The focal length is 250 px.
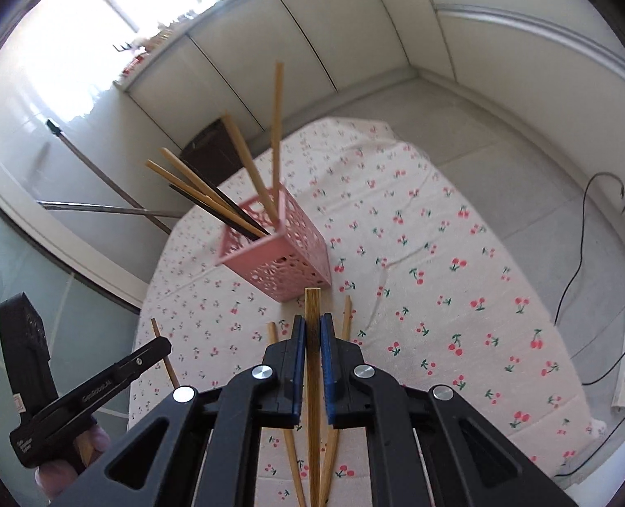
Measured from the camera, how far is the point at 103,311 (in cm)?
41.1

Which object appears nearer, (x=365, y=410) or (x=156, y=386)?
(x=365, y=410)

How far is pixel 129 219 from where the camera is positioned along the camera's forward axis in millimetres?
672

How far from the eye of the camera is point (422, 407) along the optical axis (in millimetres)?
62

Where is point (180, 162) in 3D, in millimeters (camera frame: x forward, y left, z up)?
(239, 145, 101)

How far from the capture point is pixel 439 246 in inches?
9.14

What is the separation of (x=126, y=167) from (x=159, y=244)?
33.9 cm

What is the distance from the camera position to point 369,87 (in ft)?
3.36

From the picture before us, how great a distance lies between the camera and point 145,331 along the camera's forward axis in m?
0.41

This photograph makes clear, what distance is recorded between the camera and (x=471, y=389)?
0.15 meters

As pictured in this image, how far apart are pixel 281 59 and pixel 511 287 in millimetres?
1159

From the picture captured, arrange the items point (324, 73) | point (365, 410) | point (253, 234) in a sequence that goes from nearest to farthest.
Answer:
point (365, 410), point (253, 234), point (324, 73)

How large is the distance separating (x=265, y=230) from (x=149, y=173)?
88.9 centimetres

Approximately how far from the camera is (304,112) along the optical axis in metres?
1.09

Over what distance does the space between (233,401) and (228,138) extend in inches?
41.13

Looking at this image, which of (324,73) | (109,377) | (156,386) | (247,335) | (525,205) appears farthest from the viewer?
(324,73)

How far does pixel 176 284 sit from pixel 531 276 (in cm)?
70.1

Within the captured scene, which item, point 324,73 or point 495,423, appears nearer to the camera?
point 495,423

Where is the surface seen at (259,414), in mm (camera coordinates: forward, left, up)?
(61, 15, -46)

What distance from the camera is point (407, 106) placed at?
86.3cm

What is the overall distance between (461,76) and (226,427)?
41.00 inches

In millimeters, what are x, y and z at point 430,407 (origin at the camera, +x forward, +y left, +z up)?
(59, -35, -46)

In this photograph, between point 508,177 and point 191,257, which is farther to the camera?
point 508,177
